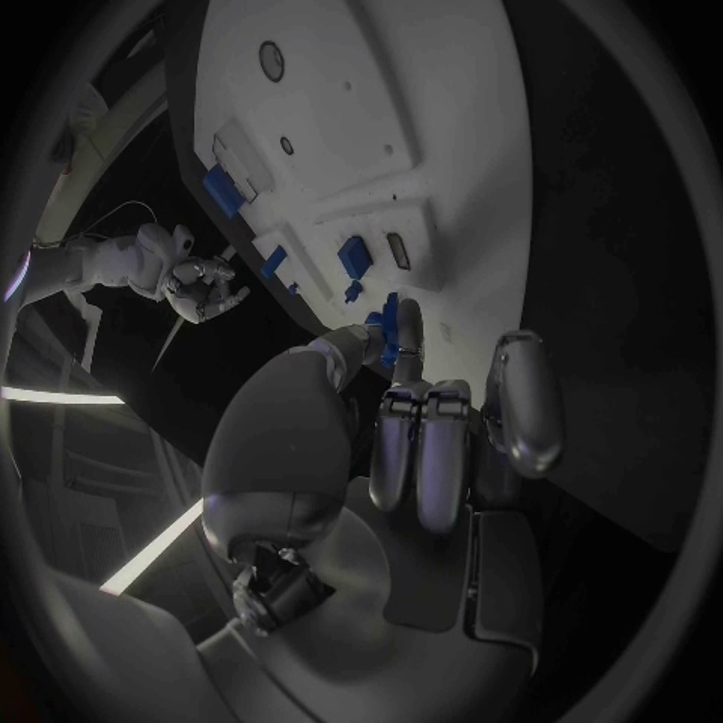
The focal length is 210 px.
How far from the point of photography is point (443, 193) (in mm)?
83

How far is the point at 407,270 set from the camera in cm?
13.2

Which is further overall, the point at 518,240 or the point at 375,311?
the point at 375,311

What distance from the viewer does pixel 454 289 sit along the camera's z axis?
0.13m

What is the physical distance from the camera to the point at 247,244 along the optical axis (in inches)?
16.18

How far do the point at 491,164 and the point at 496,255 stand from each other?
0.126ft

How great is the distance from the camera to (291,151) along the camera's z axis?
0.348 ft

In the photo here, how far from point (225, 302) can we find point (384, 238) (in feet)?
1.18

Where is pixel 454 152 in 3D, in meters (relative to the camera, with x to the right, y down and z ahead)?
(0.038, -0.072, 0.065)

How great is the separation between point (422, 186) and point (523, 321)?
88 millimetres

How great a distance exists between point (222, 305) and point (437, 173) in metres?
0.41

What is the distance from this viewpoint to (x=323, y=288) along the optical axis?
0.27m

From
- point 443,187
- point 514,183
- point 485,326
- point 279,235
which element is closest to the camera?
point 514,183

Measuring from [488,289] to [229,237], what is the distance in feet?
2.11

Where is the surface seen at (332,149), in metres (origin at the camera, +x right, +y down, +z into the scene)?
(-0.019, -0.097, 0.091)

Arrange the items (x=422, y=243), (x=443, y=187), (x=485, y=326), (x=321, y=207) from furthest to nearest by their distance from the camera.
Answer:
(x=321, y=207), (x=485, y=326), (x=422, y=243), (x=443, y=187)

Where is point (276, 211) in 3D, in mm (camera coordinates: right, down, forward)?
(-103, -142, 199)

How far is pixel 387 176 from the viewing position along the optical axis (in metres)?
0.10

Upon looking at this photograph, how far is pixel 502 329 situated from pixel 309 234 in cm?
19.3

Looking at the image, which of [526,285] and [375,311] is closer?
[526,285]

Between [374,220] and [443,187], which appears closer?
[443,187]

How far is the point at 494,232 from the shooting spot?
7.9 centimetres

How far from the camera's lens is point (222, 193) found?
0.19 m
